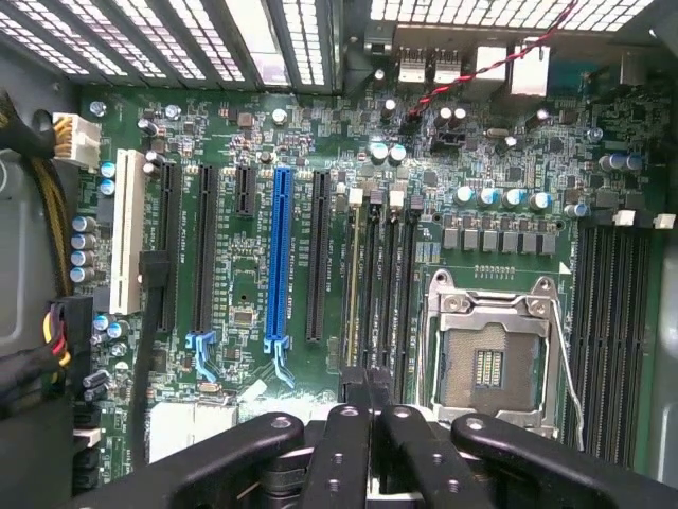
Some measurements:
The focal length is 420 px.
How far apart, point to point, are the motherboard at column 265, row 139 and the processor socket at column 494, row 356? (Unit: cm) 17.3 cm
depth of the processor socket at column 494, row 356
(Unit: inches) 8.9 in
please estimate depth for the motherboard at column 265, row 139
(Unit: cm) 22.9 cm
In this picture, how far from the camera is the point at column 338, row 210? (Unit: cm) 22.8 cm
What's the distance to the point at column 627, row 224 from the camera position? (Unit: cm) 20.7 cm
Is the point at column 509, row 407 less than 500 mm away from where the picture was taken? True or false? true
